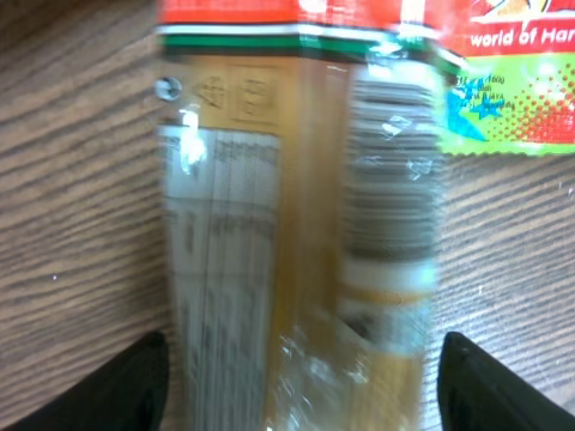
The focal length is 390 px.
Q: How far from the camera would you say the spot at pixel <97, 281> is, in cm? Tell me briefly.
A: The spot at pixel <97, 281> sits 13.8 cm from the camera.
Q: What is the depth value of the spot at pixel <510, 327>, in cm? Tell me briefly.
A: In this image, the depth of the spot at pixel <510, 327> is roughly 13.2 cm.
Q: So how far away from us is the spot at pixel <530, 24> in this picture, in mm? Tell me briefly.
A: The spot at pixel <530, 24> sits 100 mm from the camera.
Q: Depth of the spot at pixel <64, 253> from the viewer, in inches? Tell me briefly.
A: The spot at pixel <64, 253> is at a depth of 5.4 in.
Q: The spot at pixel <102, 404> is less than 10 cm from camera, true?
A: yes
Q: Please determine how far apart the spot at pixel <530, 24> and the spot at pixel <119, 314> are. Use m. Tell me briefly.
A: Between the spot at pixel <530, 24> and the spot at pixel <119, 314>, the distance is 0.155 m.
